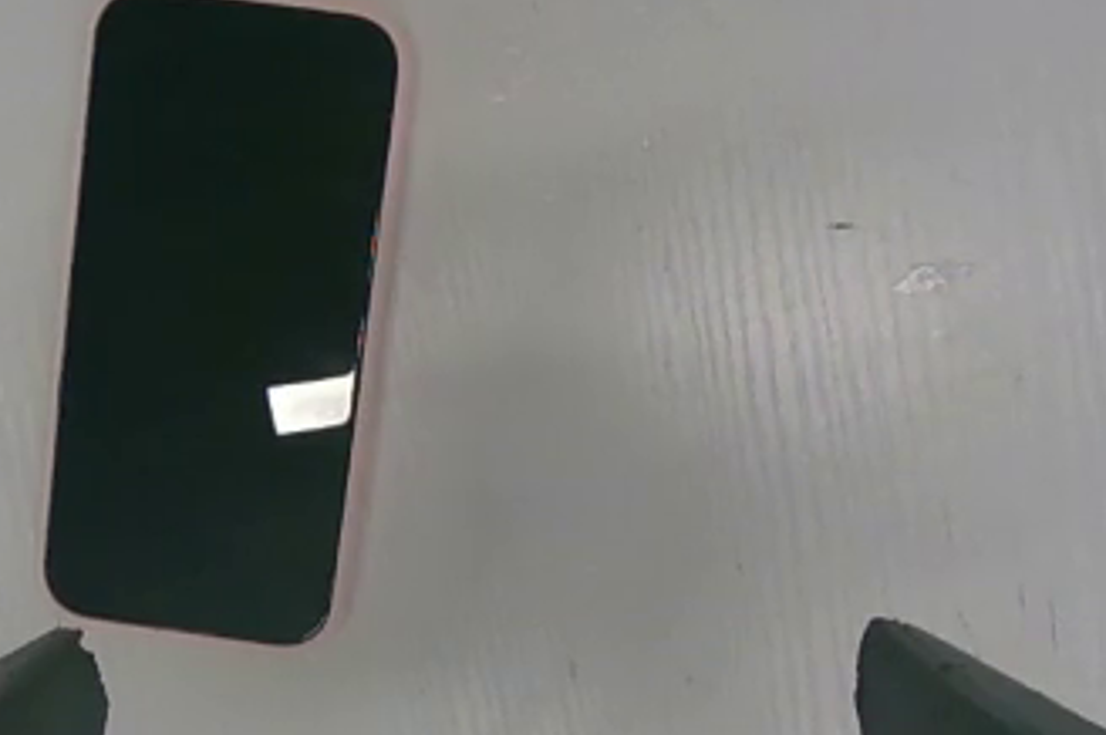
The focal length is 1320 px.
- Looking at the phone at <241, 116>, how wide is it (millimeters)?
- 71 millimeters
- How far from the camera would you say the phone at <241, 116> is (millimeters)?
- 302 millimeters
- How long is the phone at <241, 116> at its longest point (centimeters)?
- 14.8 centimeters
